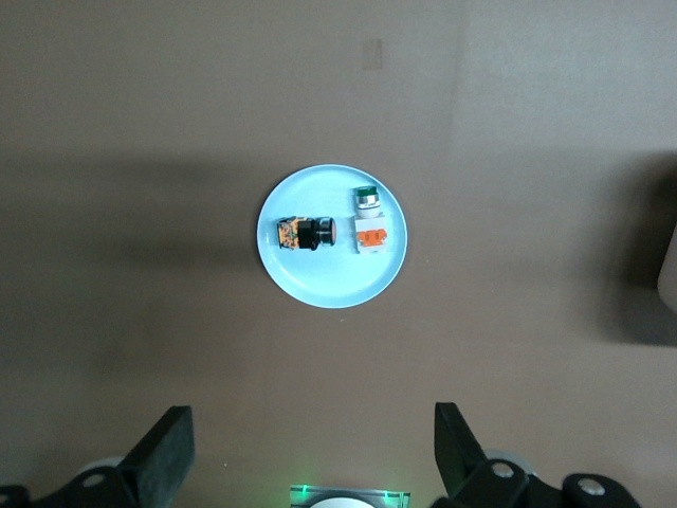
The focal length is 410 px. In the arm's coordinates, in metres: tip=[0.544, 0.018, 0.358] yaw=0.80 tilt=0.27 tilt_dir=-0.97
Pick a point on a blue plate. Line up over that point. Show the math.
Blue plate: pixel (330, 277)
Where the gripper would land: (348, 206)
Error right in the image ≈ -0.025 m
Error up in the image ≈ -0.094 m
Image right, in the arm's axes = (cos(yaw), sin(yaw)) = (cos(0.80), sin(0.80)) = (0.697, 0.717)
Image up, in the arm's axes = (-sin(yaw), cos(yaw)) = (-0.717, 0.697)
Move = error right * image right + error up * image up = -0.025 * (0.697, 0.717) + (-0.094) * (-0.717, 0.697) = (0.050, -0.083) m
New position = tip + move = (0.544, 0.018) + (0.050, -0.083) = (0.594, -0.065) m
Length of the move = sqrt(0.050^2 + (-0.083)^2) = 0.097 m
Lined up already (within 0.02 m)? 0.097 >= 0.02, so no
